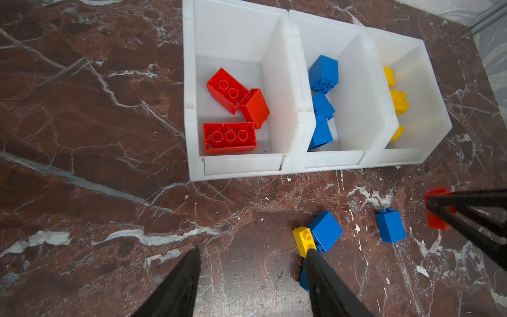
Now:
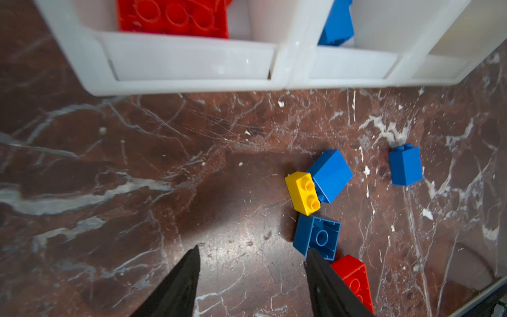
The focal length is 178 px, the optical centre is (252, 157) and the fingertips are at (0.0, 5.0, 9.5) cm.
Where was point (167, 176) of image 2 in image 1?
[217, 225]
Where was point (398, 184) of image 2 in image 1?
[386, 241]
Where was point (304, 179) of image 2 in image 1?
[305, 232]
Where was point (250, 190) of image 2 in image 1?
[268, 238]
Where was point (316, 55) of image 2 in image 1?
[307, 157]
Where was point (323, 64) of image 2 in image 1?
[312, 160]
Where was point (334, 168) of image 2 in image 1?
[327, 225]
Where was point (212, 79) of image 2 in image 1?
[249, 172]
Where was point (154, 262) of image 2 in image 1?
[205, 284]
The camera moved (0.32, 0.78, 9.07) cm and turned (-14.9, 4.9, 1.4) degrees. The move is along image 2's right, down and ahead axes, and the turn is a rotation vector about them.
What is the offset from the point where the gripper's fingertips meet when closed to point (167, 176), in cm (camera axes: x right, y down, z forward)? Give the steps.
Match in image 1: (217, 225)
Lens distortion: small
Without the rotation = (217, 225) rotated by (14.9, -4.9, -1.4) degrees = (205, 177)
Disparity in x = 205 - 167 = 38 px
Pixels from centre = 205 - 252 = -47 px
Depth = (focal length * move right - pixels from centre * move ahead) / disparity = (178 * 0.32 - (-47) * 9.07) / 38 = (56.96 - (-426.29)) / 38 = 483.25 / 38 = 12.7 cm
Right of the camera ≈ -6.0 cm
Down from the camera ≈ 1.2 cm
From the fingertips = (right, down, depth) - fingertips = (-6.0, 1.2, 12.7) - (0.0, 5.0, 9.5) = (-6.0, -3.8, 3.2) cm
Between the fingers? no
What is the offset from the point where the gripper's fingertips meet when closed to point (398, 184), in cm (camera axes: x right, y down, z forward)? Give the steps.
Match in image 1: (386, 241)
Lens distortion: small
Without the rotation = (386, 241) rotated by (14.9, -4.9, -1.4) degrees = (356, 184)
Disparity in x = 356 - 398 = -42 px
Pixels from centre = 356 - 252 = 104 px
Depth = (focal length * move right - pixels from centre * move ahead) / disparity = (178 * 0.32 - 104 * 9.07) / (-42) = (56.96 - 943.28) / (-42) = -886.32 / (-42) = 21.1 cm
Right of the camera ≈ 17.4 cm
Down from the camera ≈ 2.9 cm
From the fingertips = (right, down, depth) - fingertips = (17.4, 2.9, 21.1) - (0.0, 5.0, 9.5) = (17.4, -2.1, 11.6) cm
Between the fingers? no
